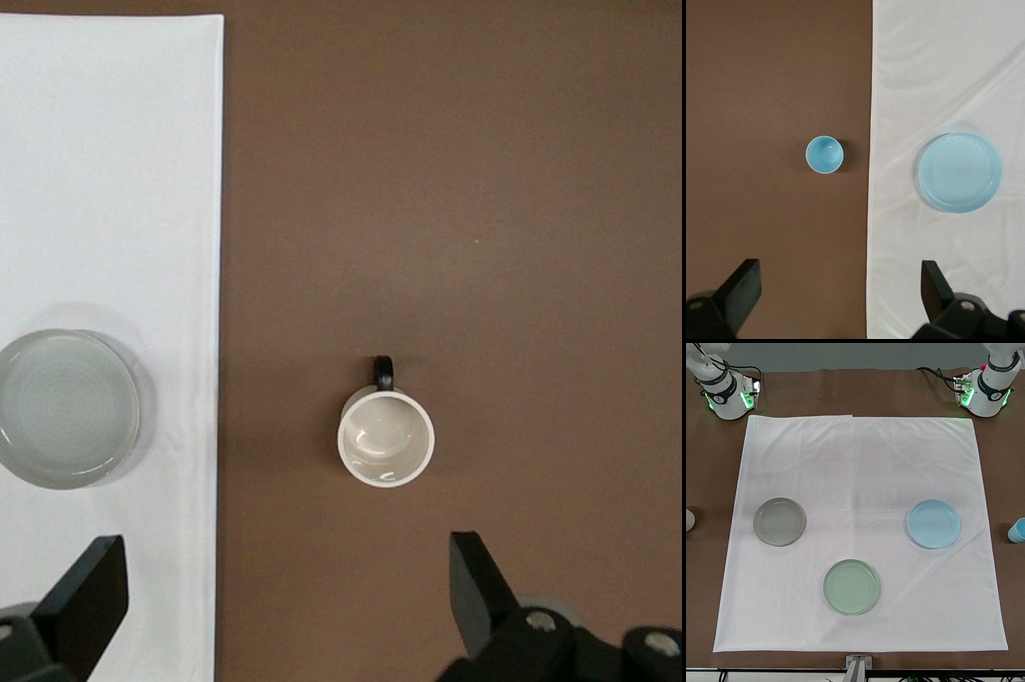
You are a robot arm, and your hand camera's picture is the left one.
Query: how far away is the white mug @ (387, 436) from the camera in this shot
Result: 62.2 cm.
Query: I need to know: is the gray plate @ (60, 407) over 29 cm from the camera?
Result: Yes.
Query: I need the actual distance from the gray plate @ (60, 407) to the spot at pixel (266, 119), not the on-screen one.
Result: 39.8 cm.
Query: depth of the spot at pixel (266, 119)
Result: 59.9 cm.
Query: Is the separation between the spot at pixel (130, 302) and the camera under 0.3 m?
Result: No.
